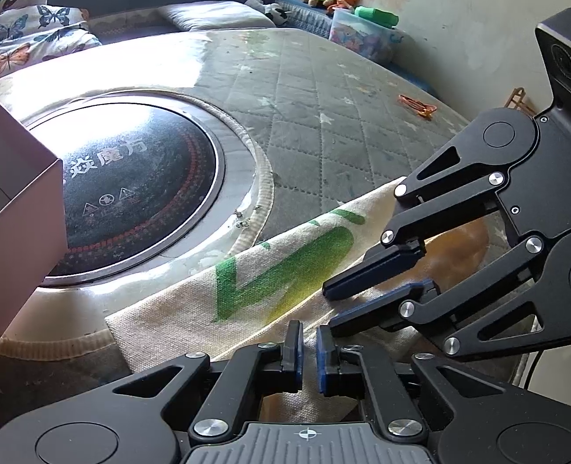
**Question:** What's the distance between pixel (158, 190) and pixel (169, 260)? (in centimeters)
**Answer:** 6.8 centimeters.

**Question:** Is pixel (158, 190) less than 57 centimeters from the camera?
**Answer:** Yes.

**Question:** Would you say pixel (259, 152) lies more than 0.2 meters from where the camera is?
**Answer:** Yes.

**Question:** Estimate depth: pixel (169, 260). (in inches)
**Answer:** 7.8 inches.

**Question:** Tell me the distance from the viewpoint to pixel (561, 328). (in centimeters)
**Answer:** 8.4 centimeters.

